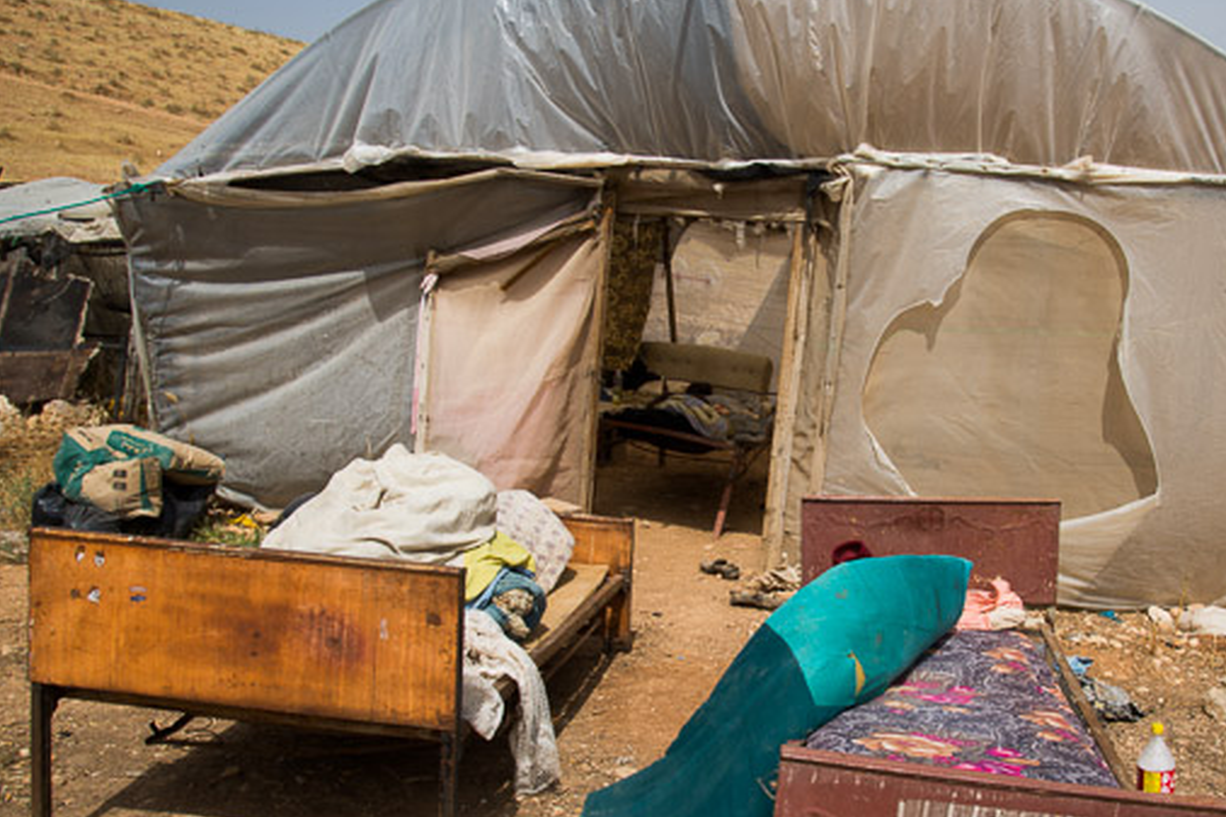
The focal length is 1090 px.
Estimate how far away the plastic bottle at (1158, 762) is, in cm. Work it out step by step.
Edge pixels: (1155, 722), (1157, 793)
True span ≈ 20.9 cm
Span in pixels = √((1157 - 1155)² + (793 - 722)²) = 71 px
Distance from the camera = focal length × true span / span in pixels = 1090 × 20.9 / 71 = 320.9 cm
